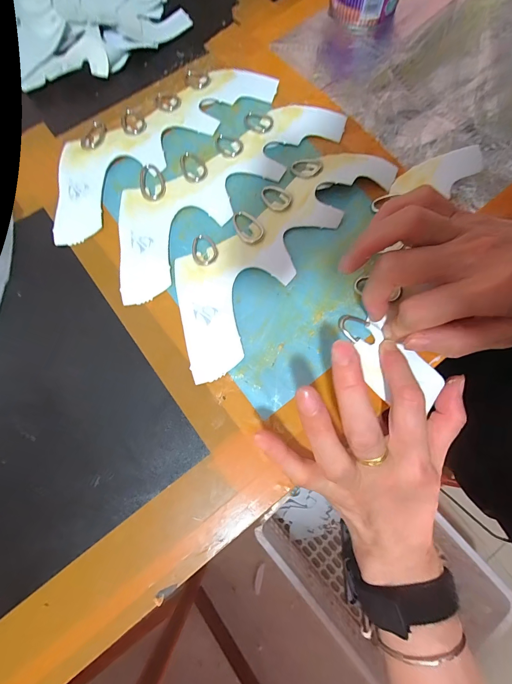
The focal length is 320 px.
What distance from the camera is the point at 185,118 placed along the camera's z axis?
0.282 metres

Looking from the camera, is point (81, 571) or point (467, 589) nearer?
point (81, 571)

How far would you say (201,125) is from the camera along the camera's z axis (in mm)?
281

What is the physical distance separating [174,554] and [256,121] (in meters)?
0.345

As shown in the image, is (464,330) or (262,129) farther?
(262,129)

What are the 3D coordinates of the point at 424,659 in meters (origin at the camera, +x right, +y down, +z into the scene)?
(0.102, 0.191, 0.191)

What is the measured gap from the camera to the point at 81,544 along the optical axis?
20.5 cm

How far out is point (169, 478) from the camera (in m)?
0.211

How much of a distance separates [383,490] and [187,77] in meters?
0.376

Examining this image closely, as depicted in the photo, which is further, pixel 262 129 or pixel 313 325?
pixel 262 129

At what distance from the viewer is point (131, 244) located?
252 millimetres

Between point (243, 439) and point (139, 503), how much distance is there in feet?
0.258

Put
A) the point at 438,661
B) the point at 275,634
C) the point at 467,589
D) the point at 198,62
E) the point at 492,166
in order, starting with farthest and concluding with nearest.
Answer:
the point at 275,634 → the point at 467,589 → the point at 198,62 → the point at 492,166 → the point at 438,661

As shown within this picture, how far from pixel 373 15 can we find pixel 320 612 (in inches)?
35.55

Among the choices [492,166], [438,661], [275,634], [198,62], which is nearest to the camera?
[438,661]

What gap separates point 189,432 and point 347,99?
315 mm

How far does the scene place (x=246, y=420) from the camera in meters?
0.222

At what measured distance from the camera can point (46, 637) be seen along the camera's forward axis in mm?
189

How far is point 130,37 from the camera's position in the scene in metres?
0.295

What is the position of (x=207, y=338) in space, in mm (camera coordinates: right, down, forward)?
(-35, -2, 230)

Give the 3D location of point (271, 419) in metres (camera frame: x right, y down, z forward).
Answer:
(0.011, 0.054, 0.220)

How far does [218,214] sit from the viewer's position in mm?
260

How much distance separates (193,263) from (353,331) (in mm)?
133
